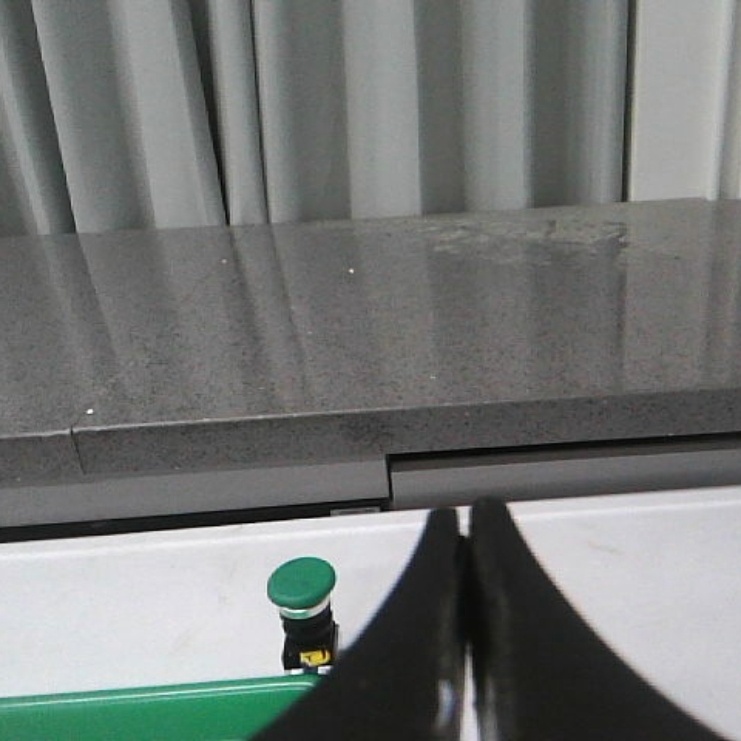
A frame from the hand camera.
Figure out the three-component gripper-frame offset to the green tray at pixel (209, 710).
(A) 14.3 centimetres to the left; 26.2 centimetres up; 22.8 centimetres forward
(B) 14.3 centimetres to the left; 26.2 centimetres down; 22.8 centimetres forward
(C) 14.3 centimetres to the right; 26.2 centimetres up; 22.8 centimetres forward
(D) 14.3 centimetres to the right; 26.2 centimetres down; 22.8 centimetres forward
B
how far do the fingers have to go forward to get to the green button
(A) 206.2 centimetres
(B) 103.0 centimetres
(C) 25.7 centimetres
(D) 51.4 centimetres
C
up or down in the picture so the gripper points at the green button
(A) down
(B) up
A
Which direction and how far sideways to align the fingertips with the green button?
(A) 9.3 centimetres to the left
(B) 9.3 centimetres to the right
A
